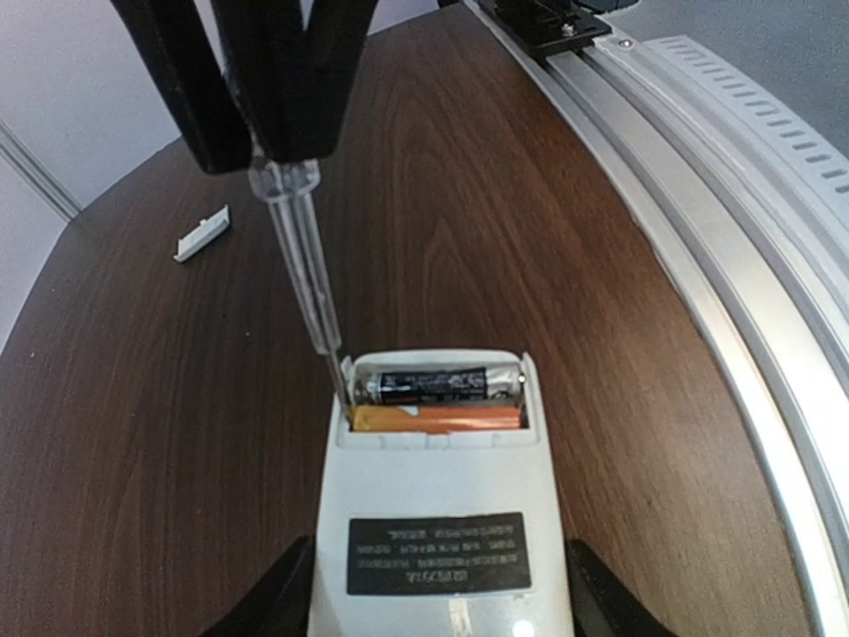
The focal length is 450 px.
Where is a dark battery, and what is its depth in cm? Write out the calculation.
Position in the image: (487, 384)
Edge pixels: (354, 384), (523, 384)
Apparent span = 523 − 354 = 169 px
Physical span ≈ 4.5 cm
Distance from the camera = focal length × physical span ÷ apparent span = 450 × 4.5 ÷ 169 = 12.0 cm
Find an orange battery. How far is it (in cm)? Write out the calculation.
Position in the image: (369, 418)
Edge pixels: (354, 420), (520, 420)
Apparent span = 520 − 354 = 166 px
Physical span ≈ 4.2 cm
Distance from the camera = focal length × physical span ÷ apparent span = 450 × 4.2 ÷ 166 = 11.4 cm
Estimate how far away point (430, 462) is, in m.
0.098
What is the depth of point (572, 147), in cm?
21.4
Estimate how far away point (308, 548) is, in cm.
8.4
